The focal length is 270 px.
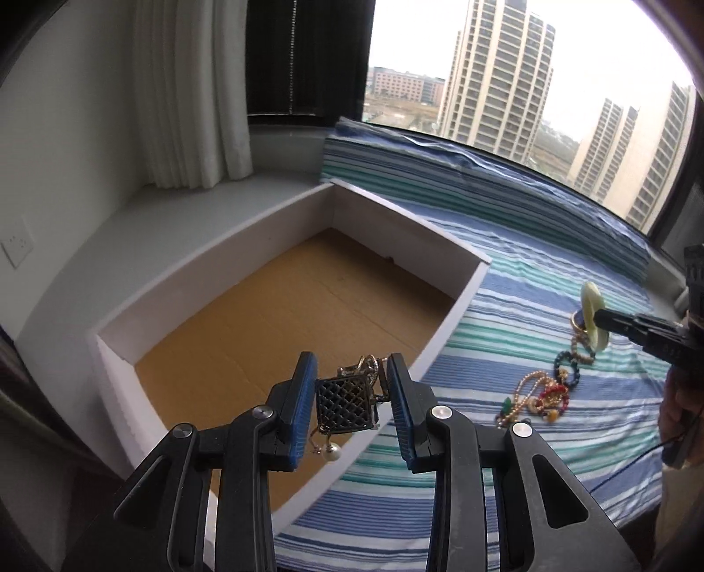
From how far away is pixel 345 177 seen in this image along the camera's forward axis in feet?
2.091

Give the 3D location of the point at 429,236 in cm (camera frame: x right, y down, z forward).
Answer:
(12.0, -8.3, 39.4)

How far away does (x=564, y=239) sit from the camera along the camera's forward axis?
590mm

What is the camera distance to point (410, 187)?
621 mm

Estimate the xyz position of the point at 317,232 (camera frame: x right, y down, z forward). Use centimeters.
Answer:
(-6.1, -11.2, 50.5)

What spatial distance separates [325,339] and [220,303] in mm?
173

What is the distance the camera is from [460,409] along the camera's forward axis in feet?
1.007

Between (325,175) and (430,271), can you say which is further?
(325,175)

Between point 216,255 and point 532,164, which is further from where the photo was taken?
point 532,164

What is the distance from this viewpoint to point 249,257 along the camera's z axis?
1.315ft

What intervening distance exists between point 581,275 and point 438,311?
49.3 cm

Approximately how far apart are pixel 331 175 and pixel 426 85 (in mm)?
393

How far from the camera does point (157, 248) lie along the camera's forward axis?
1.534 feet

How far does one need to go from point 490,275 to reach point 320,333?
34.6cm

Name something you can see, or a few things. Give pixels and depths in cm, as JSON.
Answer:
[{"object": "hanging pearl", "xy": [331, 451], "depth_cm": 11.9}, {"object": "lattice-cube earring", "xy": [347, 404], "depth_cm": 11.2}, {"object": "curtain", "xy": [193, 88], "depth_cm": 42.1}, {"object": "white box", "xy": [457, 308], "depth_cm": 29.1}]

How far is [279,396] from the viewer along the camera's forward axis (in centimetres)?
8.8

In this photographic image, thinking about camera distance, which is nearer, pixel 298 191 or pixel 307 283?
pixel 307 283

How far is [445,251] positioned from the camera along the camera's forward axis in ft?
1.267
